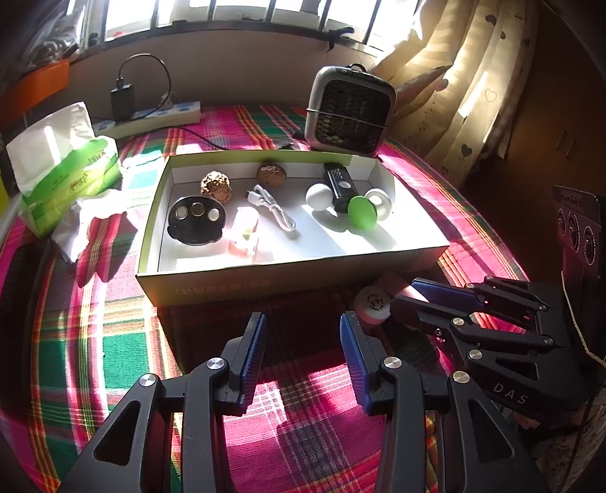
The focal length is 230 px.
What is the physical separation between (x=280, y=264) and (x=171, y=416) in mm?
94

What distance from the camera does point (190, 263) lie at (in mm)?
156

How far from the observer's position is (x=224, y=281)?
0.127 m

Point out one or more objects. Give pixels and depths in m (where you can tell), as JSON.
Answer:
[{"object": "grey fan heater", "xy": [350, 113], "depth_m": 0.278}, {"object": "white cable", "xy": [272, 211]}, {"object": "white open box", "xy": [288, 283], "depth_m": 0.149}, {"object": "black disc", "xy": [196, 220], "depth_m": 0.165}, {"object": "green tissue pack", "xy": [63, 167]}, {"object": "black remote", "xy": [339, 186], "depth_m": 0.227}]

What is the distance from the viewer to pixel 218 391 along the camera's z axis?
6.5 cm

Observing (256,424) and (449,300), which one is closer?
(256,424)

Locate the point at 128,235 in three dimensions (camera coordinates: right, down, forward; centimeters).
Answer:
(-15.2, -1.2, 16.3)

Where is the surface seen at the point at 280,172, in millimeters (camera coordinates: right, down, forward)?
(-22, -73, 224)

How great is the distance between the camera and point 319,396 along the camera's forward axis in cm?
11.7

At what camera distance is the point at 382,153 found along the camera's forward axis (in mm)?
393

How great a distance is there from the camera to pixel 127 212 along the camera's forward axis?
0.179 meters

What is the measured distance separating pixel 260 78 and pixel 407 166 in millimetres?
403

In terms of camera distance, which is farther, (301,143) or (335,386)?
(301,143)

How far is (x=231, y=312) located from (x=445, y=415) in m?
0.131

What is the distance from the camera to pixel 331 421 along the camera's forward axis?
10.7 cm

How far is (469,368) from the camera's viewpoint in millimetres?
77

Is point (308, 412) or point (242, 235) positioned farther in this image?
point (242, 235)

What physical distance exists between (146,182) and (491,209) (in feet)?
3.667
